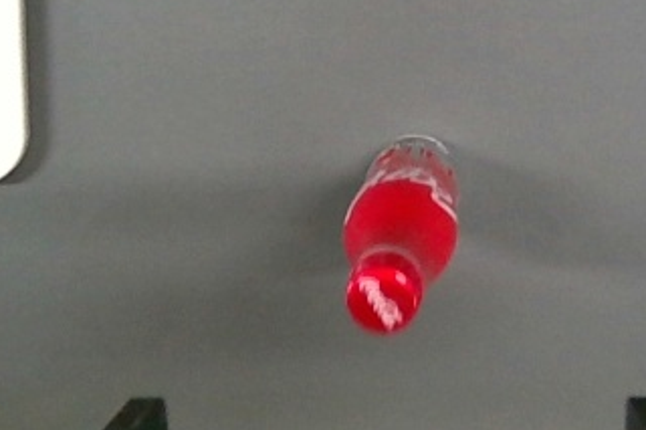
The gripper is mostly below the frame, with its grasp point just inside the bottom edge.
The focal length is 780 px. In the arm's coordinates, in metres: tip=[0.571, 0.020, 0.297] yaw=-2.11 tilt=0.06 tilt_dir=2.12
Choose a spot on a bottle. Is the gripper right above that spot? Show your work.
Bottle: at (402, 225)
Going straight down, the gripper lands at: (429, 187)
Error right in the picture ≈ -0.009 m
Error up in the picture ≈ -0.007 m
Picture right, in the arm's axes = (cos(yaw), sin(yaw)) = (cos(-2.11), sin(-2.11)) = (-0.513, -0.858)
Picture up, in the arm's axes = (-sin(yaw), cos(yaw)) = (0.858, -0.513)
Move = error right × picture right + error up × picture up = -0.009 × (-0.513, -0.858) + (-0.007) × (0.858, -0.513) = (-0.001, 0.011) m
Goal = tip + move = (0.571, 0.020) + (-0.001, 0.011) = (0.570, 0.031) m
Length of the move = √((-0.001)² + 0.011²) = 0.011 m
Lined up (within 0.02 m)? 0.011 < 0.02, so yes
